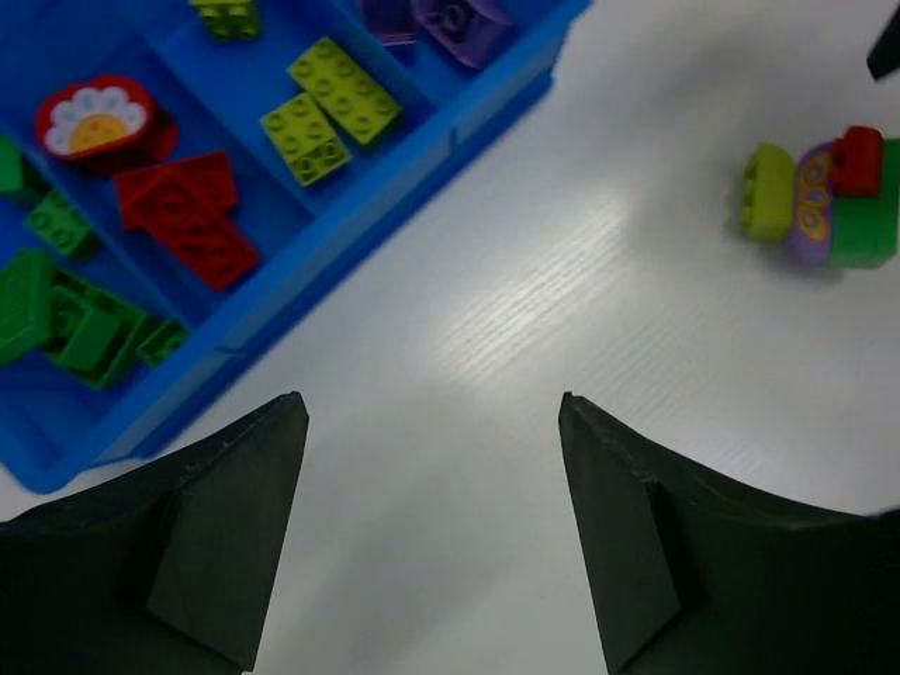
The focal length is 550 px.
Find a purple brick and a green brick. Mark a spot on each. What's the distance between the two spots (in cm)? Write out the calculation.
Purple brick: pixel (807, 242), depth ≈ 29.9 cm
Green brick: pixel (345, 90), depth ≈ 31.5 cm
Offset across the image ≈ 27.1 cm
Depth offset = 31.5 - 29.9 = 1.6 cm
Distance = sqrt(offset across the image^2 + depth offset^2) = sqrt(27.1^2 + 1.6^2) = 27.1 cm
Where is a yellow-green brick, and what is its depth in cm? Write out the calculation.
Position in the image: (767, 214)
Opposite edges: (765, 241), (772, 144)
Apparent span = sqrt((772 - 765)^2 + (241 - 144)^2) = 97 px
Physical span ≈ 5.5 cm
Depth = focal length * physical span / apparent span = 550 * 5.5 / 97 = 31.2 cm
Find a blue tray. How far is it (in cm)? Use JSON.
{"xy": [63, 428], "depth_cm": 27.0}
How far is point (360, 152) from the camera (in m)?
0.329
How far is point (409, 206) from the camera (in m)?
0.321
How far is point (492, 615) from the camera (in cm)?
31.0
